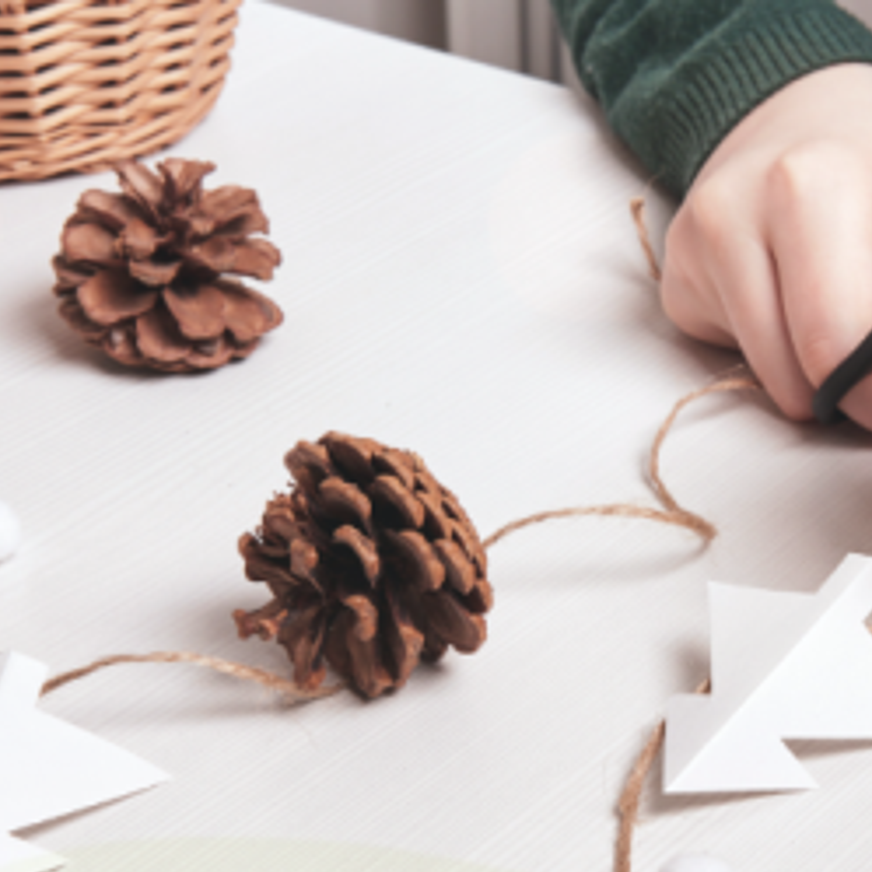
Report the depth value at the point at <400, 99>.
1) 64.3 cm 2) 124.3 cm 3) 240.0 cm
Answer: 1)
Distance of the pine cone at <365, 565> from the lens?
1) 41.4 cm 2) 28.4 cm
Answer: 1)
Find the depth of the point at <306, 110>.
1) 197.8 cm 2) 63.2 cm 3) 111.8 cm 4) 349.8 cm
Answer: 2)
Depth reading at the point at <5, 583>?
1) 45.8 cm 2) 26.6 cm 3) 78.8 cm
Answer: 1)
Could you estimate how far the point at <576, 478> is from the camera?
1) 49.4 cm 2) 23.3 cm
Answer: 1)
